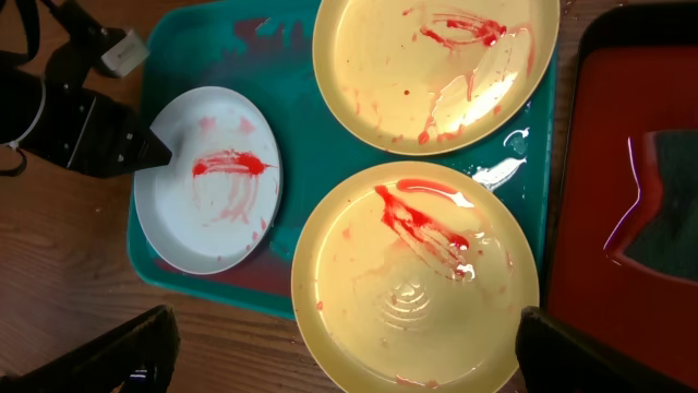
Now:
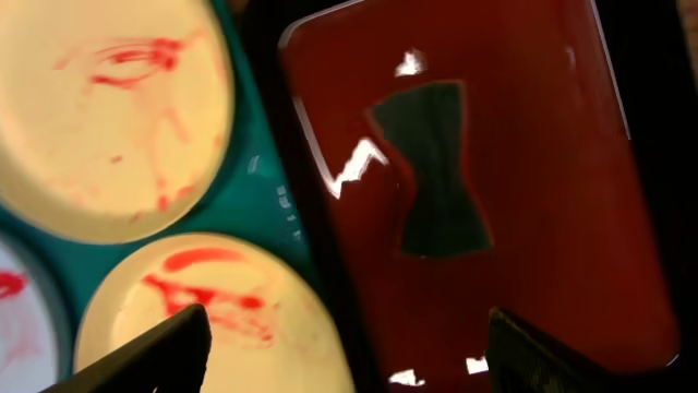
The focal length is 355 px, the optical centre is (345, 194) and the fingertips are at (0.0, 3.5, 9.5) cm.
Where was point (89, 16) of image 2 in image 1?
out of view
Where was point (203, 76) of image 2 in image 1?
[513, 59]
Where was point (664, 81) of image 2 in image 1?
out of view
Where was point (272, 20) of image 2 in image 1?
[598, 43]
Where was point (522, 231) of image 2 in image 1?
out of view
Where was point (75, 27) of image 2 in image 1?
out of view
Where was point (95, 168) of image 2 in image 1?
[385, 92]
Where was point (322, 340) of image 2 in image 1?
[508, 294]
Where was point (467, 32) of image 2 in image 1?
out of view
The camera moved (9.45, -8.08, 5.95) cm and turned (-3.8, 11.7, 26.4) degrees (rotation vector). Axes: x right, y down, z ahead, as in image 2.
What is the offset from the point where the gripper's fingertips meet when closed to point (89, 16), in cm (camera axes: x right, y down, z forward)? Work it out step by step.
Match in image 1: out of view, so can't triangulate
Estimated depth: about 20.9 cm
Right of the camera: about -15.3 cm
Down from the camera: about -10.6 cm
From the fingertips = (right, down, depth) - fingertips = (-15.3, -10.6, 20.9) - (0.0, 3.5, 9.5) = (-15.3, -14.1, 11.4) cm
Is that point where the fingertips would close? no
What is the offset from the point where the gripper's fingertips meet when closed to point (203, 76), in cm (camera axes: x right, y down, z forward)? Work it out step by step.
Match in image 1: (513, 59)
Lens distortion: small
Corrected for the turn = (513, 59) rotated by (3.8, -11.7, -26.4) degrees = (358, -4)
Shift in x = 358 - 203 = 155 px
Pixels from centre = 358 - 345 = 13 px
Depth = (focal length * move right - pixels from centre * move ahead) / shift = (355 * 9.45 - 13 * 5.95) / 155 = (3354.75 - 77.35) / 155 = 3277.4 / 155 = 21.1 cm
Right of the camera = (x - centre x) * depth / focal length = (203 - 345) * 21.1 / 355 = -8.4 cm
Down from the camera = (y - centre y) * depth / focal length = (76 - 194) * 21.1 / 355 = -7.0 cm
From the fingertips = (right, down, depth) - fingertips = (-8.4, -7.0, 21.1) - (0.0, 3.5, 9.5) = (-8.4, -10.5, 11.6) cm
Is that point where the fingertips would close? no
